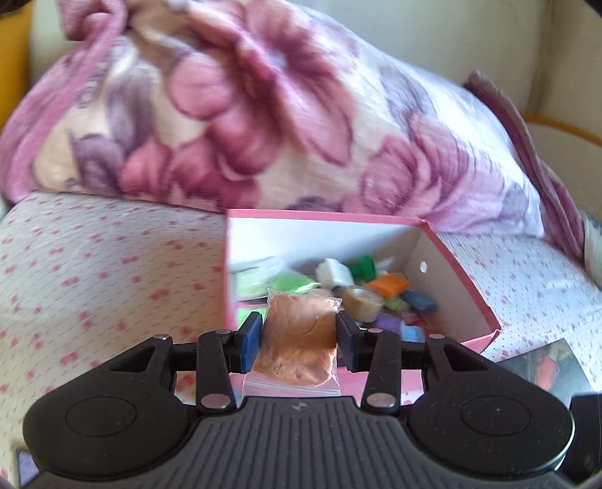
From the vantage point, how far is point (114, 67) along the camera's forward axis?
38.0cm

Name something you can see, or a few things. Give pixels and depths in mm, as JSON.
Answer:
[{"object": "flowered pink pillow", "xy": [263, 106], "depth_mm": 406}, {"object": "pink box", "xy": [459, 271], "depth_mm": 317}]

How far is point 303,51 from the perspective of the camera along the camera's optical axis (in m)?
0.391

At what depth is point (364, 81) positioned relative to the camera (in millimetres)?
431

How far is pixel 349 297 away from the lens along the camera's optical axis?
322 millimetres

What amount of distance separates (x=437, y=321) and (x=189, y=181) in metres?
0.451

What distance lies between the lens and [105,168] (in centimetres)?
40.7

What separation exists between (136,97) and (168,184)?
0.179m

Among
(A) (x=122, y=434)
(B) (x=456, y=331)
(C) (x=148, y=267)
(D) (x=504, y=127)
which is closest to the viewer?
(A) (x=122, y=434)

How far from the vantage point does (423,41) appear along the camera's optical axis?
870 mm

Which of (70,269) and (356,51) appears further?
(356,51)

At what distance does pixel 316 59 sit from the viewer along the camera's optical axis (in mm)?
395

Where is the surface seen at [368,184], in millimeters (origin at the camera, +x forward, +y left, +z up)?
(456, -119, 112)

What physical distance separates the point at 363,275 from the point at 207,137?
0.329 m

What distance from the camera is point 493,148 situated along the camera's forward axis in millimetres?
508

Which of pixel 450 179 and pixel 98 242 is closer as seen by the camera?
pixel 98 242

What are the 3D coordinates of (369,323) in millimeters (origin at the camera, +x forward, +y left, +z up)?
(319, -85, -86)

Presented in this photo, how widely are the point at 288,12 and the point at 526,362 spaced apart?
2.318 feet
